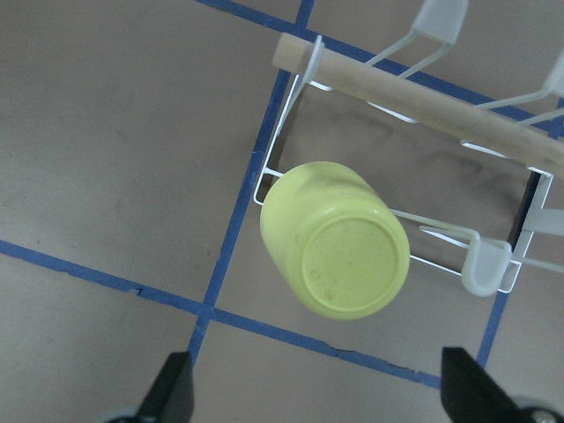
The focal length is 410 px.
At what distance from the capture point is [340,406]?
345 millimetres

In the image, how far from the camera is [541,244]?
35.0 cm

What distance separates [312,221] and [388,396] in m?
0.241

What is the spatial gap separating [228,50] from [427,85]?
16.6cm

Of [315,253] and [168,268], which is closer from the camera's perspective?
[315,253]

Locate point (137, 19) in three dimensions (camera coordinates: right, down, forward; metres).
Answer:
(-0.116, -0.151, 0.323)

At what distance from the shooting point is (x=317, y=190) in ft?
0.644

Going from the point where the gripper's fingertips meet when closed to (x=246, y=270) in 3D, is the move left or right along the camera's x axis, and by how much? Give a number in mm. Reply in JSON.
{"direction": "left", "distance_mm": 43}

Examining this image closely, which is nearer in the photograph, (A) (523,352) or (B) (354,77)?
(B) (354,77)

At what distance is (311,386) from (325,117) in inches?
8.80

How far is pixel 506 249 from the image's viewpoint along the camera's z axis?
189 mm

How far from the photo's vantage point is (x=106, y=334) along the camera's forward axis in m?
0.330

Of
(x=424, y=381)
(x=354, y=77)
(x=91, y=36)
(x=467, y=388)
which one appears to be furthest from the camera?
(x=424, y=381)

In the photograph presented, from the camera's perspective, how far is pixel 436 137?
1.121ft

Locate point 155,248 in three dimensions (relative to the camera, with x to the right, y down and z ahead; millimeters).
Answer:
(-103, 30, 330)

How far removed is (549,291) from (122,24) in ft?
1.372

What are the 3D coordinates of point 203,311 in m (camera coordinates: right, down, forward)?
(-0.066, 0.082, 0.335)

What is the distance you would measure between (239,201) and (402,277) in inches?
7.01

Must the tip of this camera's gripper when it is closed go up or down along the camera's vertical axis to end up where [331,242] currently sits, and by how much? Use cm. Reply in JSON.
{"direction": "up", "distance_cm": 4.4}

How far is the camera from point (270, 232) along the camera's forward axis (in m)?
0.223

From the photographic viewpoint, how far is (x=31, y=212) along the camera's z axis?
1.059ft

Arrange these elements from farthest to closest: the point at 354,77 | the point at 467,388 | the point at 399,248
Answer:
the point at 399,248
the point at 354,77
the point at 467,388

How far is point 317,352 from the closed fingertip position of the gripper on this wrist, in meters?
0.193

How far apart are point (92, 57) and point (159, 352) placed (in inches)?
9.51

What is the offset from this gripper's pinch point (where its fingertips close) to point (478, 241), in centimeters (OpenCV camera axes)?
(7.7, -4.4, 2.7)

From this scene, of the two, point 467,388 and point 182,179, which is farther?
point 182,179

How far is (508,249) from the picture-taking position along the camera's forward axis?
0.189m
